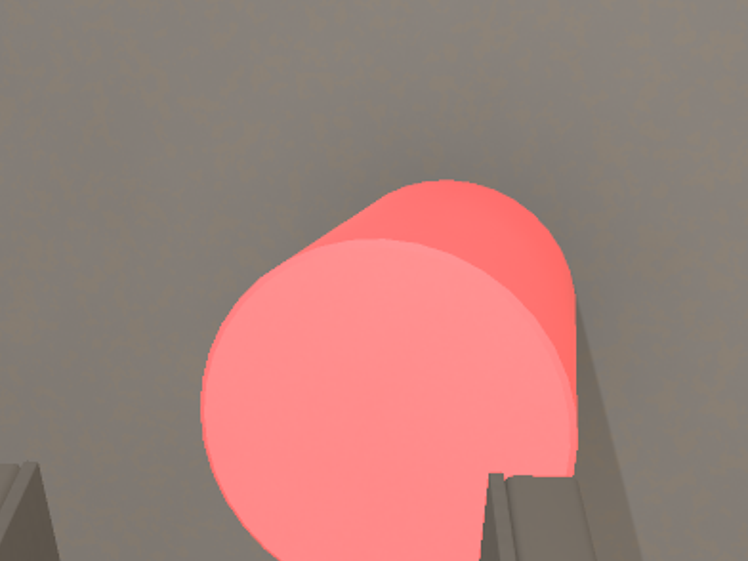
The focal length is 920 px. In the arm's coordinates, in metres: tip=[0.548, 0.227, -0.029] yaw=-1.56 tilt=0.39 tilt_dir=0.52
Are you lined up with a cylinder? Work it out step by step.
Cylinder: pixel (395, 390)
Going straight down, the gripper lands at: (347, 421)
Gap right in the picture ~ 0.007 m
Gap up in the picture ~ 0.006 m
Picture right, in the arm's axes = (cos(yaw), sin(yaw)) = (cos(-1.56), sin(-1.56)) = (0.011, -1.000)
Picture up, in the arm's axes = (-sin(yaw), cos(yaw)) = (1.000, 0.011)
Move = gap right * picture right + gap up * picture up = 0.007 * (0.011, -1.000) + 0.006 * (1.000, 0.011) = (0.006, -0.007) m
Target = tip + move = (0.548, 0.227) + (0.006, -0.007) = (0.554, 0.220) m
Length of the move = sqrt(0.006**2 + (-0.007)**2) = 0.009 m
Lined up (within 0.02 m)? 0.009 < 0.02, so yes
